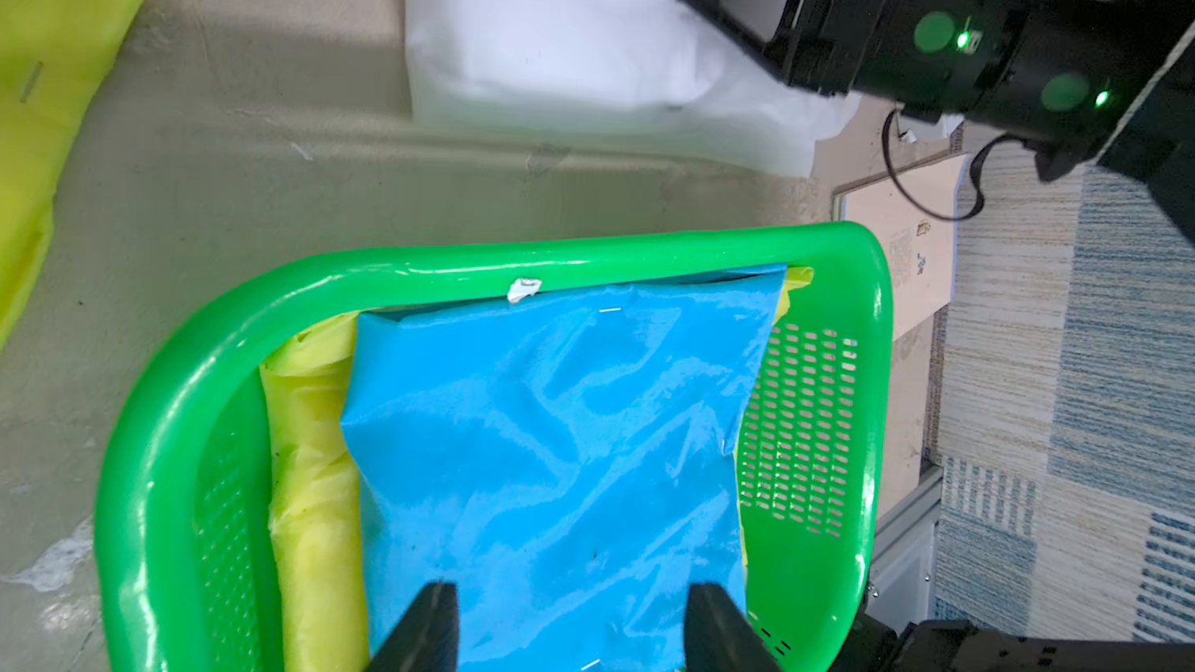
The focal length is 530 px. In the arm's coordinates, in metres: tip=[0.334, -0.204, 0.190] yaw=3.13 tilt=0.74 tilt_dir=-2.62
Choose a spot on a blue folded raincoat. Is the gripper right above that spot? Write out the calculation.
Blue folded raincoat: at (549, 437)
Going straight down, the gripper lands at: (392, 443)
Gap right in the image ≈ 0.061 m
Gap up in the image ≈ -0.011 m
Image right, in the arm's axes = (cos(yaw), sin(yaw)) = (cos(3.13), sin(3.13)) = (-1.000, 0.012)
Image up, in the arm's axes = (-sin(yaw), cos(yaw)) = (-0.012, -1.000)
Move = gap right × image right + gap up × image up = 0.061 × (-1.000, 0.012) + (-0.011) × (-0.012, -1.000) = (-0.061, 0.012) m
Goal = tip + move = (0.334, -0.204) + (-0.061, 0.012) = (0.273, -0.192) m
Distance to move = √((-0.061)² + 0.012²) = 0.062 m
Lined up (within 0.02 m)? 0.062 ≥ 0.02, so no
